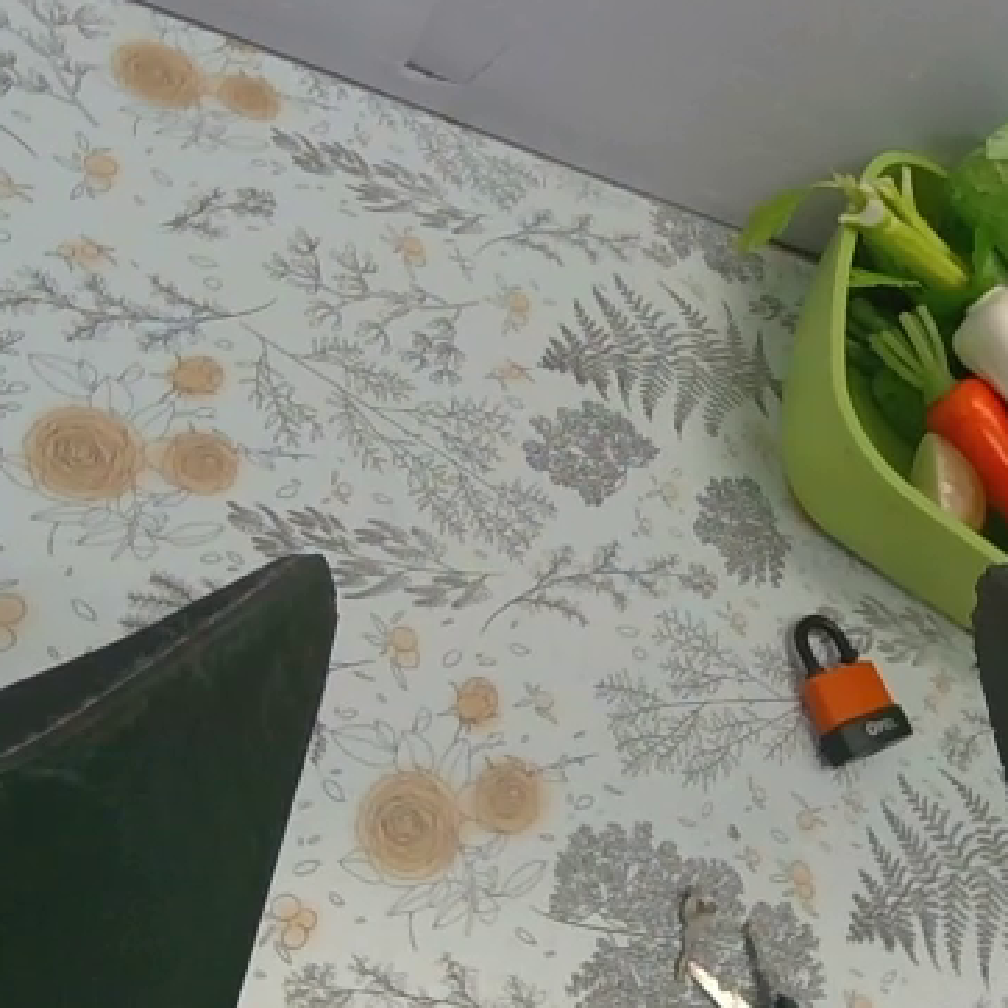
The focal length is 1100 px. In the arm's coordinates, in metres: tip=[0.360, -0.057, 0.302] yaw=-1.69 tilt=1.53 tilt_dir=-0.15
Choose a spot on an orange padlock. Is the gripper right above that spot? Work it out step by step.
Orange padlock: at (853, 711)
Going straight down, the gripper lands at: (182, 964)
Gap right in the image ≈ 0.263 m
Gap up in the image ≈ 0.135 m
Image right, in the arm's axes = (cos(yaw), sin(yaw)) = (cos(-1.69), sin(-1.69)) = (-0.119, -0.993)
Image up, in the arm's axes = (-sin(yaw), cos(yaw)) = (0.993, -0.119)
Move = gap right · image right + gap up · image up = 0.263 · (-0.119, -0.993) + 0.135 · (0.993, -0.119) = (0.103, -0.277) m
Target = tip + move = (0.360, -0.057) + (0.103, -0.277) = (0.463, -0.334) m
Length of the move = √(0.103² + (-0.277)²) = 0.296 m
Lined up (within 0.02 m)? 0.296 ≥ 0.02, so no
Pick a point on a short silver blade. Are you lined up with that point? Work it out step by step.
Short silver blade: at (728, 1001)
Going straight down, the gripper lands at: (182, 964)
Gap right in the image ≈ 0.205 m
Gap up in the image ≈ 0.009 m (as if seen from straight overhead; perspective puts the point's pixel below the landing spot)
Image right, in the arm's axes = (cos(yaw), sin(yaw)) = (cos(-1.69), sin(-1.69)) = (-0.119, -0.993)
Image up, in the arm's axes = (-sin(yaw), cos(yaw)) = (0.993, -0.119)
Move = gap right · image right + gap up · image up = 0.205 · (-0.119, -0.993) + 0.009 · (0.993, -0.119) = (-0.015, -0.205) m
Target = tip + move = (0.360, -0.057) + (-0.015, -0.205) = (0.345, -0.262) m
Length of the move = √((-0.015)² + (-0.205)²) = 0.206 m
Lined up (within 0.02 m)? 0.206 ≥ 0.02, so no
